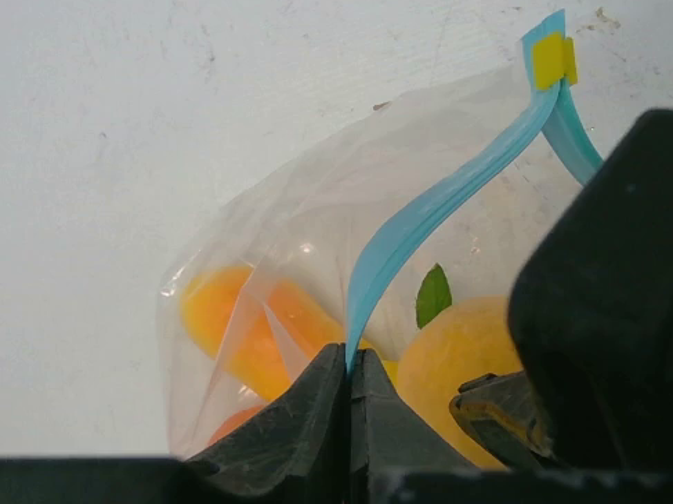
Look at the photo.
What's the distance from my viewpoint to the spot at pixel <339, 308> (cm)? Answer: 34.4 centimeters
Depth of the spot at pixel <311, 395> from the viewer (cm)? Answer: 10.6 centimeters
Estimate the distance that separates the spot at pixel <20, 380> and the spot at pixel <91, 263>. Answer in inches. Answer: 4.2 inches
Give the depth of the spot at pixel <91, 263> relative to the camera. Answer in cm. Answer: 42.7 centimeters
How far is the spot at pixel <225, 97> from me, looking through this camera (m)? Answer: 0.397 meters
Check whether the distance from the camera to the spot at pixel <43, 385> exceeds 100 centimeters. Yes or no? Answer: No
